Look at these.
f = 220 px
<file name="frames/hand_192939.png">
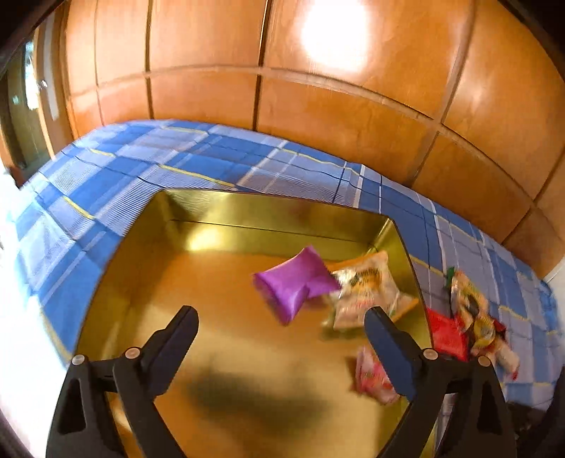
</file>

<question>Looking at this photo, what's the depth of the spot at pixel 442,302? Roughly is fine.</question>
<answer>23cm.</answer>
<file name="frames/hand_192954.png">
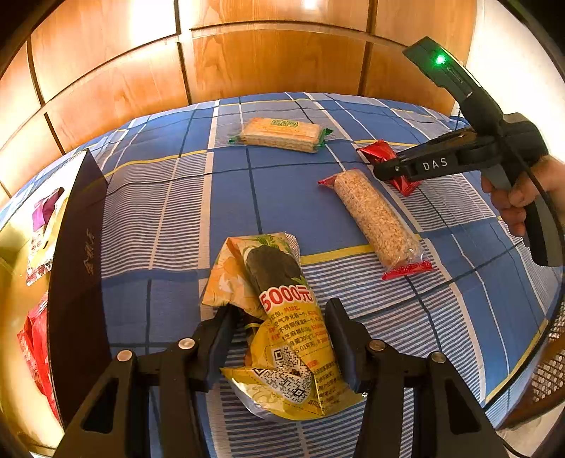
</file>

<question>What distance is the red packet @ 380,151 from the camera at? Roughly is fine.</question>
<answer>20cm.</answer>
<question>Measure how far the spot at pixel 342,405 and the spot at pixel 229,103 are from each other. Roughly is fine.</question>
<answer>41cm.</answer>
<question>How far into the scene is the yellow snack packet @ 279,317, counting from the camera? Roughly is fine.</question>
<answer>9cm.</answer>
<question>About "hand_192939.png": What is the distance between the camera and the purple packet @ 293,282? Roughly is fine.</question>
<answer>19cm.</answer>
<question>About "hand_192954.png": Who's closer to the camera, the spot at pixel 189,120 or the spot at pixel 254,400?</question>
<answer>The spot at pixel 254,400.</answer>
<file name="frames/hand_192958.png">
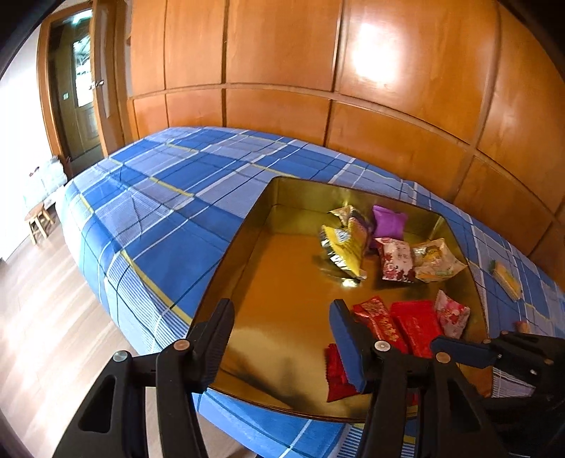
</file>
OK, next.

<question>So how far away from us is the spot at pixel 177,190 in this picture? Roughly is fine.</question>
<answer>36cm.</answer>
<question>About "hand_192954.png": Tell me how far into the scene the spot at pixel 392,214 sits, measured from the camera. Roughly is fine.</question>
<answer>14cm.</answer>
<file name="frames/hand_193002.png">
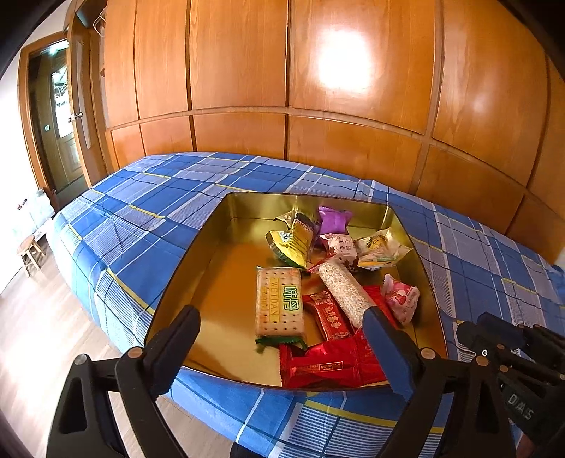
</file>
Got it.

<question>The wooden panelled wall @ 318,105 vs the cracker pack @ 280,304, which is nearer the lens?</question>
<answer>The cracker pack.</answer>
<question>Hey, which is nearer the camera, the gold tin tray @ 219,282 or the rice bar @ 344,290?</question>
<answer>The rice bar.</answer>
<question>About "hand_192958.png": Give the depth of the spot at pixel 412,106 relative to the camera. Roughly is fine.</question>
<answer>37cm.</answer>
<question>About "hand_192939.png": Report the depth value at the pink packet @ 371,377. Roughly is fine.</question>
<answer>14cm.</answer>
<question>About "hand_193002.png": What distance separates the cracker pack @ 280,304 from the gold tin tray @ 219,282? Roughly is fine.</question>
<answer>9cm.</answer>
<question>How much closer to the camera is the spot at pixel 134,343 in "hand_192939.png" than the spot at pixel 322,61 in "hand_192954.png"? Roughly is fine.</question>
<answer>18cm.</answer>
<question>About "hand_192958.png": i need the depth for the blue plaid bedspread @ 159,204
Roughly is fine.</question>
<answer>33cm.</answer>
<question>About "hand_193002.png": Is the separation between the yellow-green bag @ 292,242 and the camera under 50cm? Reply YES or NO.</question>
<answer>YES.</answer>
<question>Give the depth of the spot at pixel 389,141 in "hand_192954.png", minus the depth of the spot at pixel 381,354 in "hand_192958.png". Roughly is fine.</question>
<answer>18cm.</answer>
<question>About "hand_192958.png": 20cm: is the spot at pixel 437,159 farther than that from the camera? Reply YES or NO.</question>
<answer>YES.</answer>
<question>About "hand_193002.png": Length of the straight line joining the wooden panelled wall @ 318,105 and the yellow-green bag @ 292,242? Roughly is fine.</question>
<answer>43cm.</answer>
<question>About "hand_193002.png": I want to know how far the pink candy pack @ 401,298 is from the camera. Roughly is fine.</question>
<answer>21cm.</answer>
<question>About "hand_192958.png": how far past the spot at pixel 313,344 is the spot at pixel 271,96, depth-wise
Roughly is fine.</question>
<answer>34cm.</answer>
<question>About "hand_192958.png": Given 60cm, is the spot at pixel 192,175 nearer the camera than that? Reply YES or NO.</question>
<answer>YES.</answer>
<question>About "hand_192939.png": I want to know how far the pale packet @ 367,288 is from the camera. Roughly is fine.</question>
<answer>18cm.</answer>
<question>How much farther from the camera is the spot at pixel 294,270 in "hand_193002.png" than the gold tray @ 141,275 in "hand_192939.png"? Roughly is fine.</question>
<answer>6cm.</answer>
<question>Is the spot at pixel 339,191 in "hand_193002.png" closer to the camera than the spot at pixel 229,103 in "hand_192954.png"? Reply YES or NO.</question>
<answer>NO.</answer>
